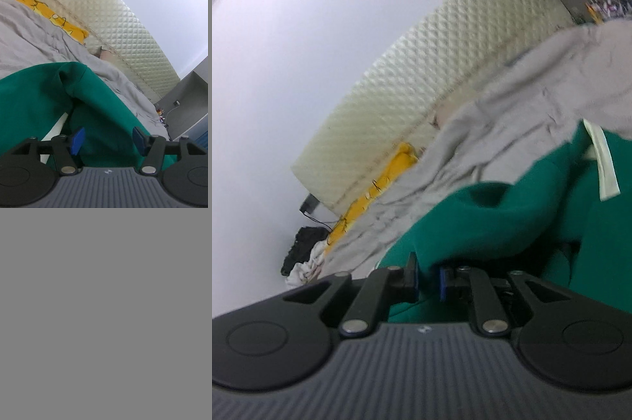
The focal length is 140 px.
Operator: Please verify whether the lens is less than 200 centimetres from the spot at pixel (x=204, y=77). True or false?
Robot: true
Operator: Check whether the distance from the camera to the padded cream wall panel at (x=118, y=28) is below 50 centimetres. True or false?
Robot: false
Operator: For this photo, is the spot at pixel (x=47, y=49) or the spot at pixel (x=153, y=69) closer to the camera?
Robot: the spot at pixel (x=47, y=49)
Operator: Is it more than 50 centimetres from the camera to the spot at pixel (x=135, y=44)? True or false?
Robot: true
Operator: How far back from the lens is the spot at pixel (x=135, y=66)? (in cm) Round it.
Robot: 125 centimetres
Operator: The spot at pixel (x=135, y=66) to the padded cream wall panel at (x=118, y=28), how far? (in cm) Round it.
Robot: 41 centimetres
